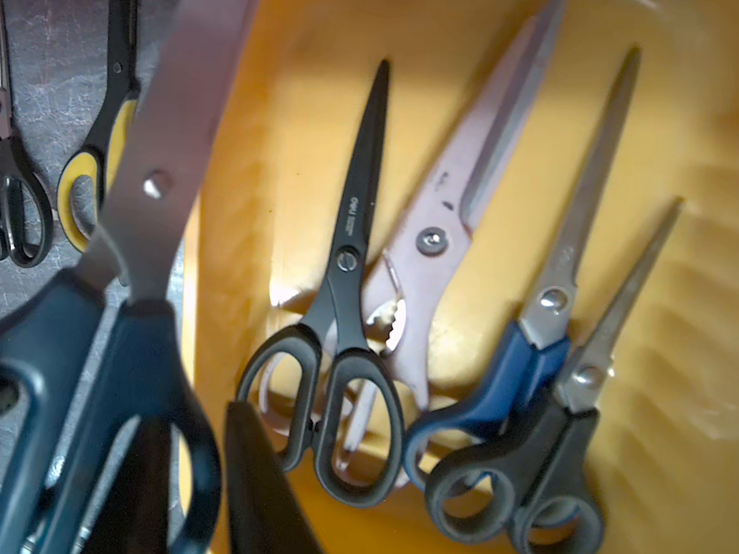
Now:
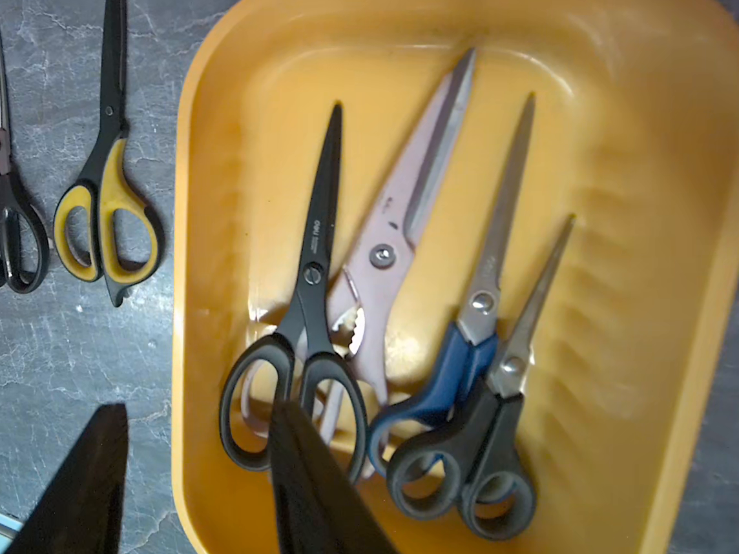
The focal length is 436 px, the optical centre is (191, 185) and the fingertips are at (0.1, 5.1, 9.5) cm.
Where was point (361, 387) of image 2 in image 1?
[398, 388]
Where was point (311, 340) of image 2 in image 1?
[341, 334]
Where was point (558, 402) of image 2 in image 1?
[641, 420]
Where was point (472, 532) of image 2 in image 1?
out of view
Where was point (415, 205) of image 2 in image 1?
[476, 183]
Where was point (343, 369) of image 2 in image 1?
[378, 368]
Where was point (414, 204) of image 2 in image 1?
[474, 181]
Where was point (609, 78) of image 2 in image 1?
out of view
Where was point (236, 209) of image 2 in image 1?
[259, 182]
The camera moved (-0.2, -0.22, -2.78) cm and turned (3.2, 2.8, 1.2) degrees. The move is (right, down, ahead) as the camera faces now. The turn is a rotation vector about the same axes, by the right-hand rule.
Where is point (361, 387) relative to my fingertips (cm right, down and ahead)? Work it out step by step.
Match in image 1: (398, 388)
Lens distortion: small, but non-square pixels can throw off triangulation
Depth by eye: about 22.1 cm
Right of the camera: about 8.6 cm
Down from the camera: about 9.5 cm
From the fingertips = (right, down, depth) - fingertips = (8.6, 9.5, 22.1) - (0.1, 5.1, 9.5) = (8.5, 4.4, 12.6) cm
Would the fingertips close on that exact spot? no
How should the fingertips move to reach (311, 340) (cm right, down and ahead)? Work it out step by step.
Match in image 1: (341, 334)
Lens distortion: small, but non-square pixels can throw off triangulation
Depth by eye: about 21.4 cm
Right of the camera: about 5.9 cm
Down from the camera: about 7.1 cm
From the fingertips = (right, down, depth) - fingertips = (5.9, 7.1, 21.4) - (0.1, 5.1, 9.5) = (5.8, 2.0, 11.9) cm
Would the fingertips close on that exact spot? no
